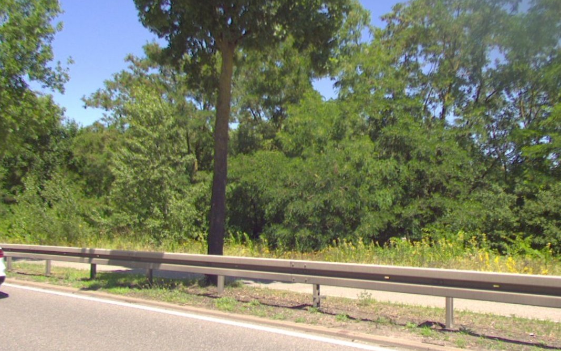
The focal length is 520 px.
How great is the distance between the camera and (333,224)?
1959 cm

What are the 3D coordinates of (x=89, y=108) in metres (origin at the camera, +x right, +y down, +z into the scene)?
(-10.33, -3.51, 28.75)

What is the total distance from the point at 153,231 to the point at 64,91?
804 cm

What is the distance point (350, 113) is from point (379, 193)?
326cm

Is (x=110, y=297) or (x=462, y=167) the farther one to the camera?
(x=462, y=167)

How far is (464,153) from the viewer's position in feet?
63.7

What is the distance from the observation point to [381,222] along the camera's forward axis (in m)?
18.1

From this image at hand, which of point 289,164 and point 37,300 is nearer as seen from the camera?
point 37,300

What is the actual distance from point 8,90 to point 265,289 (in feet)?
42.2

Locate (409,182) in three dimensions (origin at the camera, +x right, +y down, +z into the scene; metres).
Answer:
(5.12, 0.26, 20.67)

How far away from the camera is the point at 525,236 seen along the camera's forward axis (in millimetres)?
16693

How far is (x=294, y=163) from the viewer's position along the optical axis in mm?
20279

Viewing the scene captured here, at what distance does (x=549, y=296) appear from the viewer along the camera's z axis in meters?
5.04

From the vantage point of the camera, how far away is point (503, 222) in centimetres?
1758

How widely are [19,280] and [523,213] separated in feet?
50.0

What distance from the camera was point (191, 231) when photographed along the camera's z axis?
27075 millimetres

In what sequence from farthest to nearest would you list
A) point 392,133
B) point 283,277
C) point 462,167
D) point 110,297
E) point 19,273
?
point 462,167, point 392,133, point 110,297, point 19,273, point 283,277

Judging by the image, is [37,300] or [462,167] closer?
[37,300]

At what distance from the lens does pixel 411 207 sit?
21.7 meters

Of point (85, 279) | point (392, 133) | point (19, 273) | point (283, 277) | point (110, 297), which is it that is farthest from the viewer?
point (392, 133)

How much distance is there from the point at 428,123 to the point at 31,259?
17.8 meters

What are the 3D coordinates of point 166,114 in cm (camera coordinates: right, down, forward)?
(-504, -262, 2345)

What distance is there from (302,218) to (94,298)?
1160 cm
